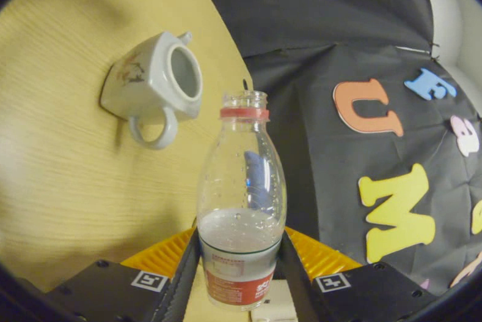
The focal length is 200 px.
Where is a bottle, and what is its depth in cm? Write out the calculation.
Pixel: (242, 190)
Opposite edges: (197, 199), (286, 202)
Size in pixels = sqrt((286 - 197)**2 + (202 - 199)**2) = 89 px
True size ~ 4.8 cm
Distance from the camera = focal length * true size / size in pixels = 200 * 4.8 / 89 = 10.8 cm
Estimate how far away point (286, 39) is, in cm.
75.4
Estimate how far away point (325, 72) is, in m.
0.766
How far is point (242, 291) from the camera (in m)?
0.104
